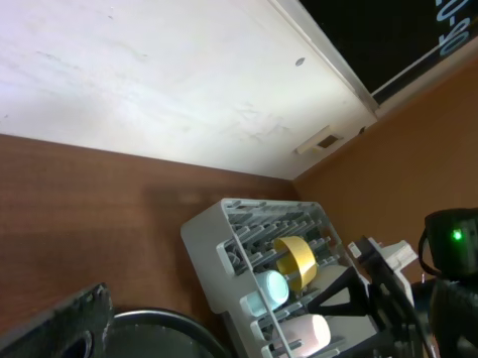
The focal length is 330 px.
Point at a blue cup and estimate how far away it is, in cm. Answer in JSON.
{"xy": [272, 288], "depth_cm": 53.7}
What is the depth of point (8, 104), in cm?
40.5
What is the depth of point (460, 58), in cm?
97.7
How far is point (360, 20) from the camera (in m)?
0.661
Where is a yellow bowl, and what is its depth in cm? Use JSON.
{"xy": [295, 259], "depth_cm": 65.3}
